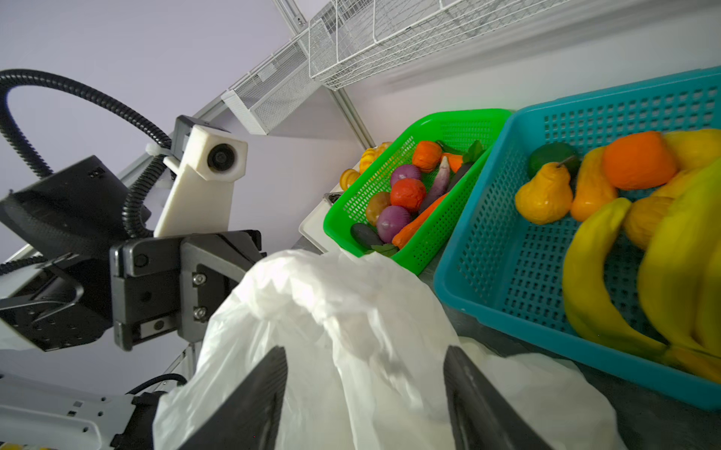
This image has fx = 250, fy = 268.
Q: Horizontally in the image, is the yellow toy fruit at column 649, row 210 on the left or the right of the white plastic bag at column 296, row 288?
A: Right
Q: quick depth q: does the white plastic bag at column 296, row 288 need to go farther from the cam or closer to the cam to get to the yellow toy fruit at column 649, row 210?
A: Farther
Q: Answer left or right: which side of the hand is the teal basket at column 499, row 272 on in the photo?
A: Right
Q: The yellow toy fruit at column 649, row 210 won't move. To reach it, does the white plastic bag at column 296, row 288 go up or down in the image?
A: Up
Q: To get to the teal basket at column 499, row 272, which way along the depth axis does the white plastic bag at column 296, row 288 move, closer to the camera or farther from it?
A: Farther
